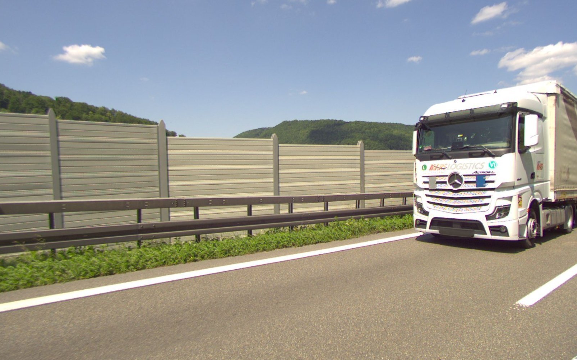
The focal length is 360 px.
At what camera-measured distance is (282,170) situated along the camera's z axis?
1365 cm

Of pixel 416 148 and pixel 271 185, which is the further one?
pixel 271 185

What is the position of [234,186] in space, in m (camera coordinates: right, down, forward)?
(-1.94, 0.24, 12.87)

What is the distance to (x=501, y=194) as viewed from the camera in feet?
28.8

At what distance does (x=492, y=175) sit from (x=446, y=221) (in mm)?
1534

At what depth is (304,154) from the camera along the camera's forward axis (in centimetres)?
1403

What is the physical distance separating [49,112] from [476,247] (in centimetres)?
1134

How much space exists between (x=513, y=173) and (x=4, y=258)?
973cm

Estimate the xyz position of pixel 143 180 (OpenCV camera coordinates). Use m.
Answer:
(-4.60, 0.03, 11.44)

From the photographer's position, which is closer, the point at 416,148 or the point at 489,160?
the point at 489,160

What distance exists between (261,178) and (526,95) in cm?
852

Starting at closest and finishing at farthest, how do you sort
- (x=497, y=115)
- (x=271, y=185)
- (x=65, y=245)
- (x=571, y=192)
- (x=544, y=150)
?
(x=65, y=245)
(x=544, y=150)
(x=497, y=115)
(x=571, y=192)
(x=271, y=185)

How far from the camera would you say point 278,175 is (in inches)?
532

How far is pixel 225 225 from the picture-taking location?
7.77 meters

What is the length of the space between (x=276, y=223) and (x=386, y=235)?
10.3ft

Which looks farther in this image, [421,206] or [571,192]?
[571,192]

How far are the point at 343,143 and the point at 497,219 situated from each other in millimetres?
7784

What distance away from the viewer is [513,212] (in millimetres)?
7471

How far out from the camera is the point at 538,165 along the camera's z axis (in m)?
8.17

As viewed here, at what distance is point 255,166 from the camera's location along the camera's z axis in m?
13.2

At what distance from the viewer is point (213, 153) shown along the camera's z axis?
492 inches

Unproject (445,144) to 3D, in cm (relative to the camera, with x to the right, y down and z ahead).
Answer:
(443, -96, 995)

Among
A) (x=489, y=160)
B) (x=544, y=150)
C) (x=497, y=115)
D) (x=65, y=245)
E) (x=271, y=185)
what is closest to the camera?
(x=65, y=245)
